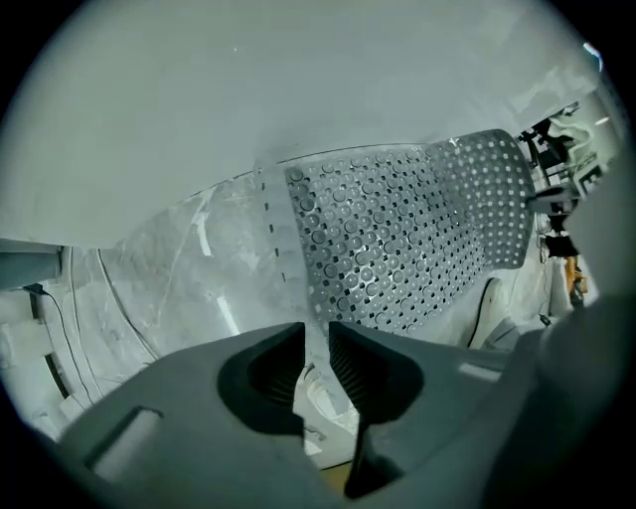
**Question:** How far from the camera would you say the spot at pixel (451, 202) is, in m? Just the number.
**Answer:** 0.251

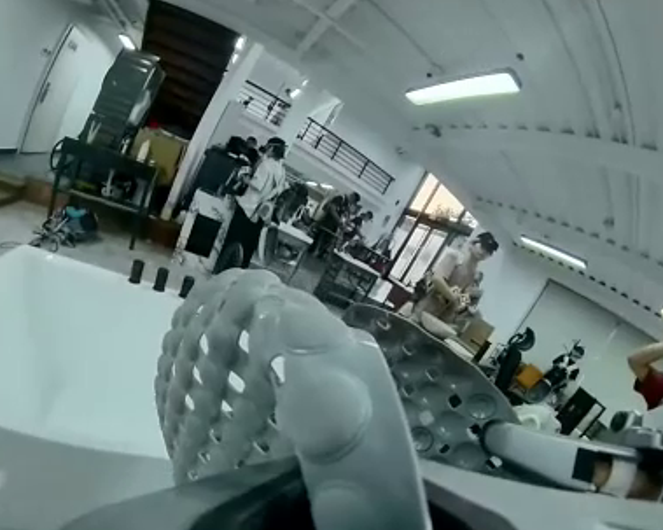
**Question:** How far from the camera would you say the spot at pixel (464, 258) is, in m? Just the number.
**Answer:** 2.008

